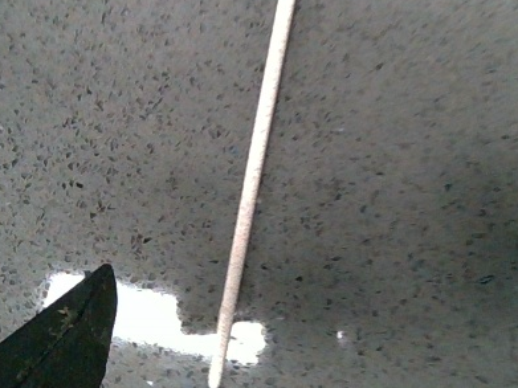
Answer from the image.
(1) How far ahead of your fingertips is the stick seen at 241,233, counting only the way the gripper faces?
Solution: Something like 8.0 centimeters.
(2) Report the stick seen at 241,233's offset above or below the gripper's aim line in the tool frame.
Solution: Go 5.2 centimeters down.
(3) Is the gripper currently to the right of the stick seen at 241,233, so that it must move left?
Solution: yep
